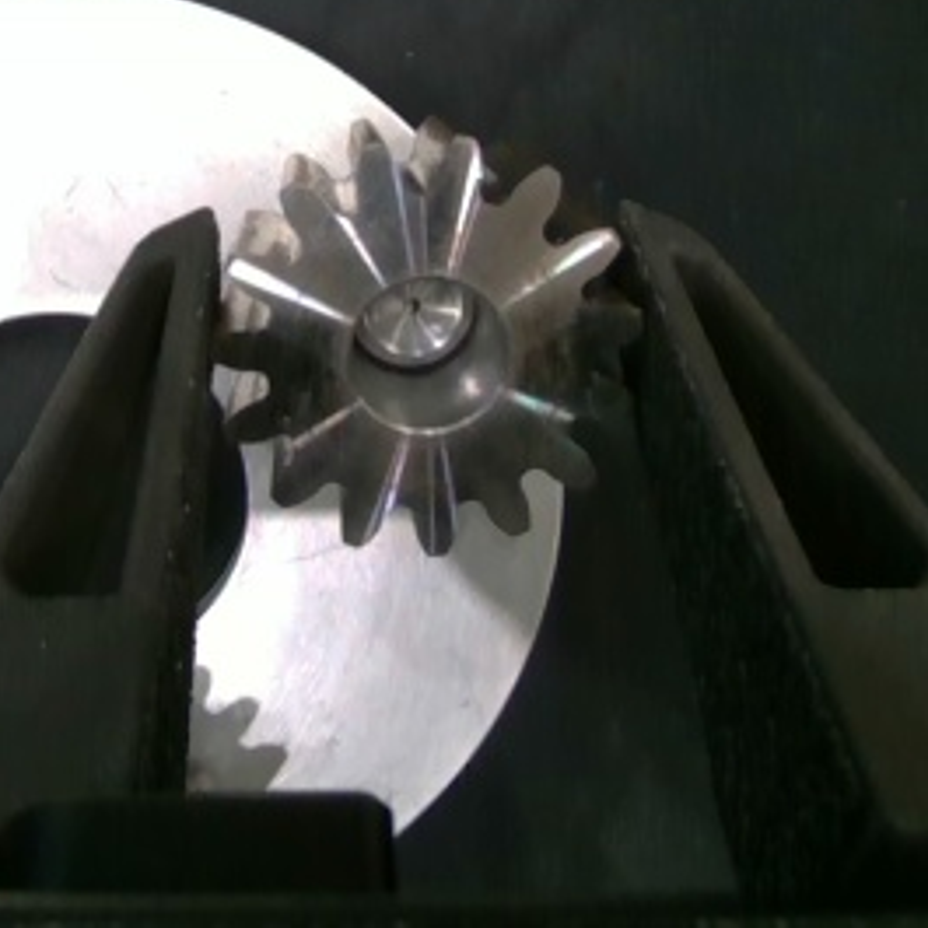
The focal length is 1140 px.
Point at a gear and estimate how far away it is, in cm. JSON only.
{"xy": [404, 285], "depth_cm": 10.9}
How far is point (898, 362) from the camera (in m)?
0.163
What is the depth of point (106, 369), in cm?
9.4
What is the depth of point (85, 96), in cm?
15.0
